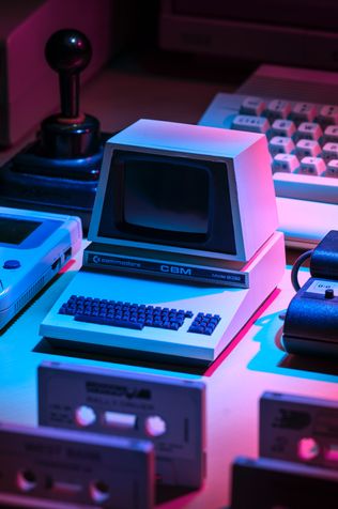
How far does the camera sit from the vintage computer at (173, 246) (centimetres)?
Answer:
116.1cm.
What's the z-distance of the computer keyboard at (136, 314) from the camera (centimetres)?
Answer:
112.2cm.
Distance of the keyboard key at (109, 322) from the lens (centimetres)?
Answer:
111.7cm.
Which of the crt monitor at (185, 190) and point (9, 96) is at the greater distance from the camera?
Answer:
Point (9, 96).
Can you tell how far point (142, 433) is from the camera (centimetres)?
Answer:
99.9cm.
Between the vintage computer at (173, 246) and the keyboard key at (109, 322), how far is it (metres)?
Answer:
0.077m.
